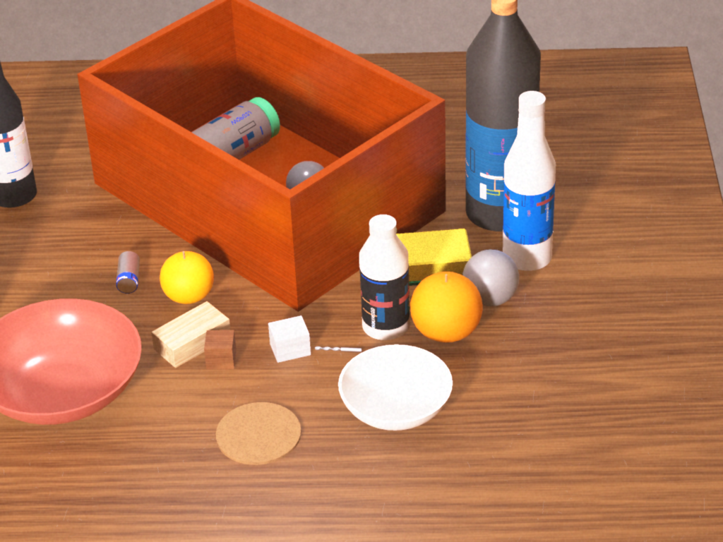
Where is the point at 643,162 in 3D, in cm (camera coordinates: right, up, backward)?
(36.6, 14.1, -236.9)

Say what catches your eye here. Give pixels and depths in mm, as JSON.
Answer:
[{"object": "block", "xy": [188, 334], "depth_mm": 2098}, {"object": "bottle", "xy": [496, 106], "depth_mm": 2151}]

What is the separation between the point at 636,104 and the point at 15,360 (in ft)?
3.004

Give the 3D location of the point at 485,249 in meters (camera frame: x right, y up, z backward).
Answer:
(0.152, 0.026, -2.243)

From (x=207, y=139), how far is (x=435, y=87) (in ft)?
1.180

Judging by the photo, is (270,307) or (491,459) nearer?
(491,459)

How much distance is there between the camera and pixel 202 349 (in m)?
2.112

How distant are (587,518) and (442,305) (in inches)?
12.18

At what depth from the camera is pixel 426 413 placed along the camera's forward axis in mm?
2016

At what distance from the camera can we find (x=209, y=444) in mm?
2000

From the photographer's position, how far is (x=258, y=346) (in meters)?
2.121

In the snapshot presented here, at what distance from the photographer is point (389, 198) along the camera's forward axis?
7.220 feet

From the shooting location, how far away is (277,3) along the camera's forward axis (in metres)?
4.210

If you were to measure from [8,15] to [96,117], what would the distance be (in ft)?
6.635

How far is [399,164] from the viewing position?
7.171ft

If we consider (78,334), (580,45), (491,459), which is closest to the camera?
(491,459)

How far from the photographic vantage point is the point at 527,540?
6.161 ft

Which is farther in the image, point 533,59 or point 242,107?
point 242,107
